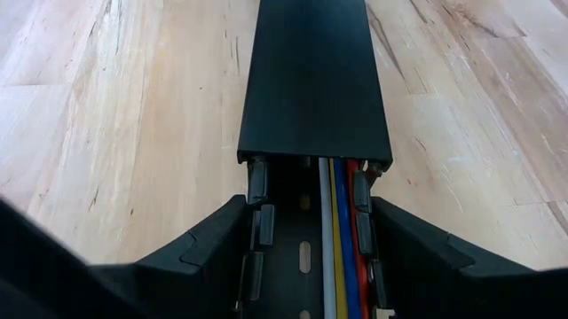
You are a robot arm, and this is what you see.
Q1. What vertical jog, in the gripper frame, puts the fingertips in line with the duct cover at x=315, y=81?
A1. 4.8 cm up

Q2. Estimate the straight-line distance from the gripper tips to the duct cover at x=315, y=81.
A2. 4.9 cm

